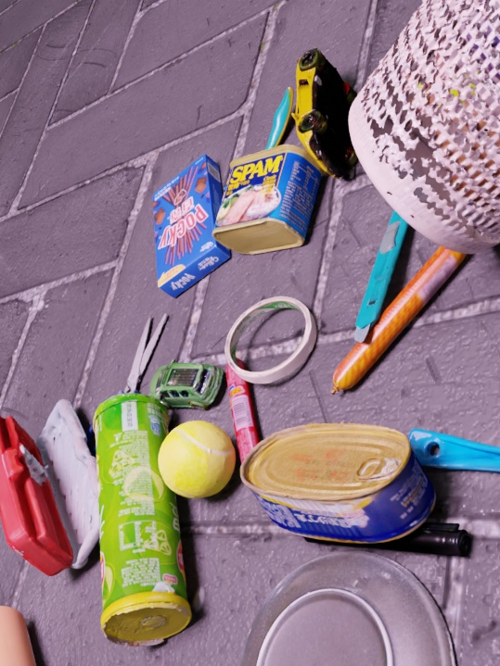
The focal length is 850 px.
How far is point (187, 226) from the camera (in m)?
0.924
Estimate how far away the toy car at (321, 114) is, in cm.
82.3
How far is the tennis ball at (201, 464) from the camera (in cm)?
72.1
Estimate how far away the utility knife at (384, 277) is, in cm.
70.2
